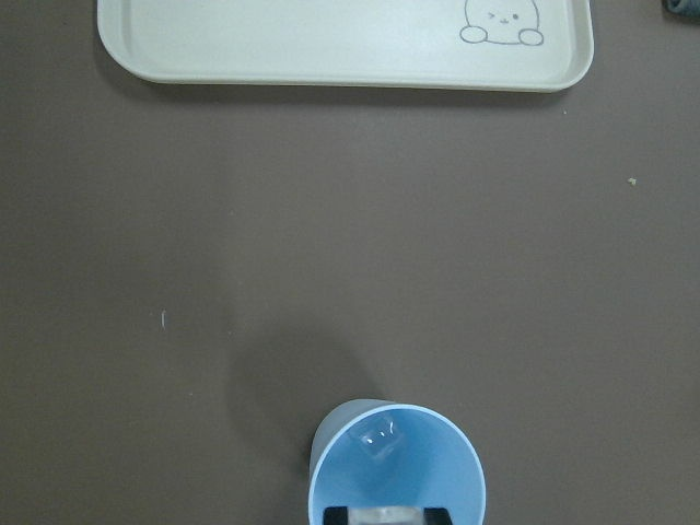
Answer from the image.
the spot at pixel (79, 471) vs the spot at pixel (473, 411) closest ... the spot at pixel (79, 471)
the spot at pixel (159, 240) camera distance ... 28.3 centimetres
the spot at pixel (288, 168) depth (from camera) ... 30.1 centimetres
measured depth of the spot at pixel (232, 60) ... 30.0 centimetres
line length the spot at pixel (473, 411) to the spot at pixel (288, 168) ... 18.3 centimetres
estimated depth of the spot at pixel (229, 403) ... 28.1 centimetres
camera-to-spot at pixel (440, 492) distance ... 24.6 centimetres
